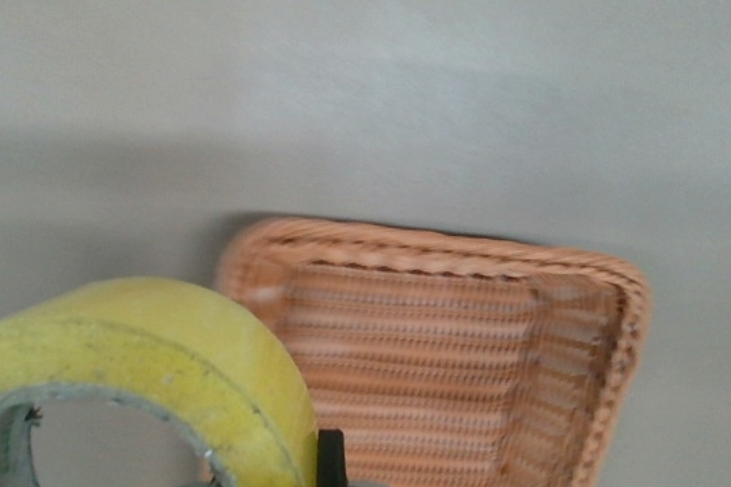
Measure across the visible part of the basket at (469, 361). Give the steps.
True size: about 25.0 cm
Edges: (218, 287), (614, 420)
Size in the image = sqrt((614 - 218)^2 + (420 - 287)^2) = 418 px
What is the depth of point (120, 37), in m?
0.289
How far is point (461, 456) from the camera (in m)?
0.379
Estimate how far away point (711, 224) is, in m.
0.352
